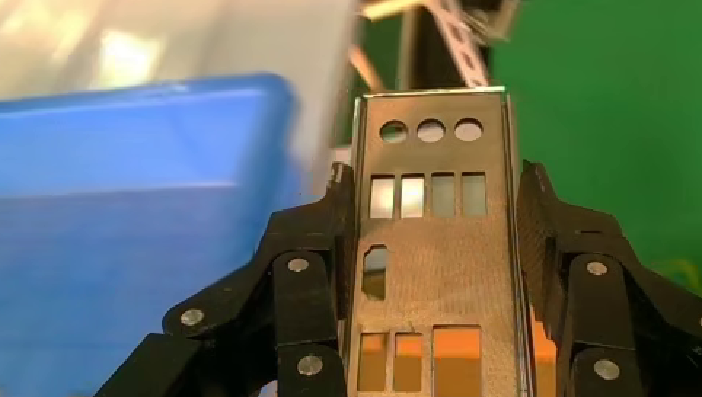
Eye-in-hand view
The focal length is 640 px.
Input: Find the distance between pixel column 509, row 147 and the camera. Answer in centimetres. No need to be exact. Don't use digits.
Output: Seventeen centimetres.
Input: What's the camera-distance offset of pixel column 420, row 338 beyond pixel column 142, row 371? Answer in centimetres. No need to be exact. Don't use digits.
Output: Five centimetres.
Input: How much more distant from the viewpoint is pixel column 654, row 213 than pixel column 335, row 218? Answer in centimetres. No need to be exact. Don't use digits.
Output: Thirty-seven centimetres.
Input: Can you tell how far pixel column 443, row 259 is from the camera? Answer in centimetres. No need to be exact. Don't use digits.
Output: Sixteen centimetres.
